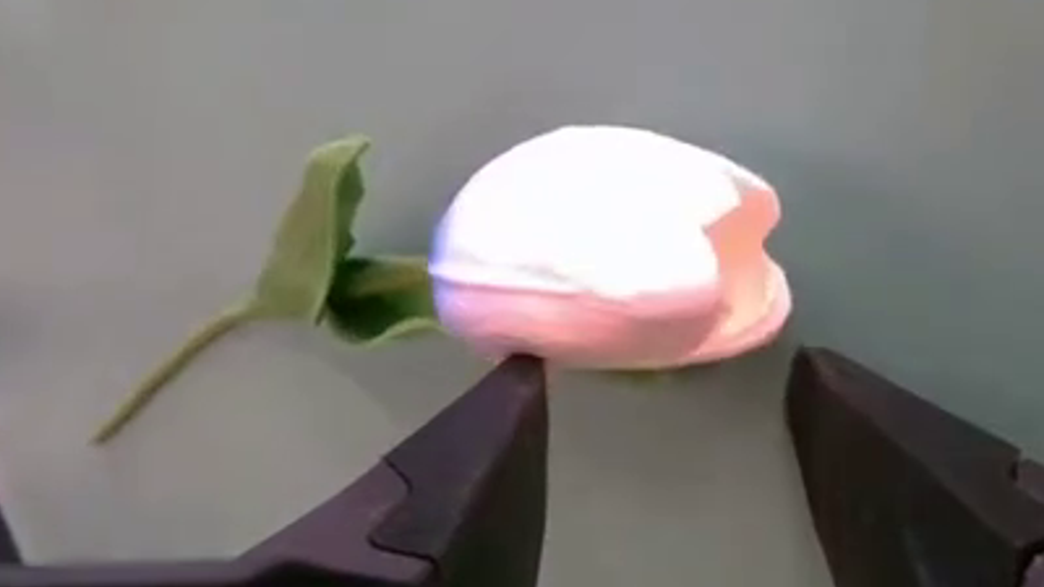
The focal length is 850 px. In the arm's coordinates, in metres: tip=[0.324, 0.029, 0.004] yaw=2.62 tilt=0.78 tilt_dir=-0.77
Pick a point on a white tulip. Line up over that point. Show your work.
White tulip: pixel (609, 249)
Going straight down, the gripper lands at: (747, 363)
Offset right in the picture: about -0.003 m
Offset up in the picture: about 0.019 m
Picture right, in the arm's axes = (cos(yaw), sin(yaw)) = (cos(2.62), sin(2.62)) = (-0.867, 0.498)
Picture up, in the arm's axes = (-sin(yaw), cos(yaw)) = (-0.498, -0.867)
Move = offset right * picture right + offset up * picture up = -0.003 * (-0.867, 0.498) + 0.019 * (-0.498, -0.867) = (-0.007, -0.018) m
Goal = tip + move = (0.324, 0.029) + (-0.007, -0.018) = (0.317, 0.011) m
Distance to move = sqrt((-0.007)^2 + (-0.018)^2) = 0.019 m
Lined up already (within 0.02 m)? 0.019 < 0.02, so yes
